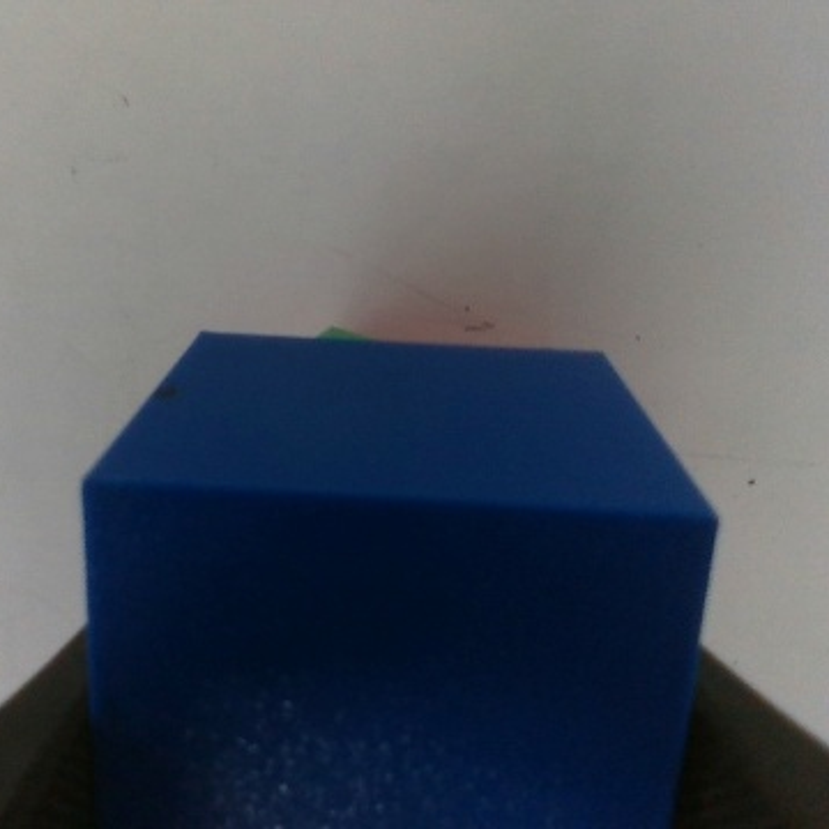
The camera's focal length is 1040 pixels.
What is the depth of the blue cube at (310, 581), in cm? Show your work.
Real size: about 4.9 cm
Opposite edges: (86, 581), (708, 581)
Size in the image = 708 - 86 = 622 px
Depth = focal length * real size / size in the image = 1040 * 4.9 / 622 = 8.2 cm
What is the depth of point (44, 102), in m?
0.225
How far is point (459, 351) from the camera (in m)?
0.134
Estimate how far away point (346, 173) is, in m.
0.219
